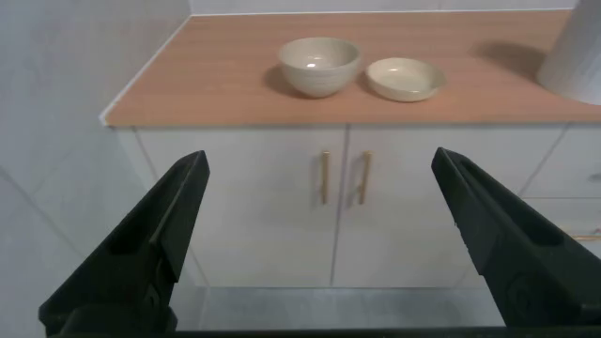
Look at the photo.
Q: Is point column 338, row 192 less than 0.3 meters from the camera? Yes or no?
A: No.
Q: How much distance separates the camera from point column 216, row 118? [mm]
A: Estimated at 495 millimeters.
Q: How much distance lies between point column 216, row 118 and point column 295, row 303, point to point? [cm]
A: It comes to 73.3 centimeters.
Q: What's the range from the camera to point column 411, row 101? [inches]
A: Approximately 20.0 inches.
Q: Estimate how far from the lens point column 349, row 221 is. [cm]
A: Roughly 68.8 centimeters from the viewpoint.
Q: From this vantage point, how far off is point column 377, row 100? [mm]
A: 511 millimeters, roughly.
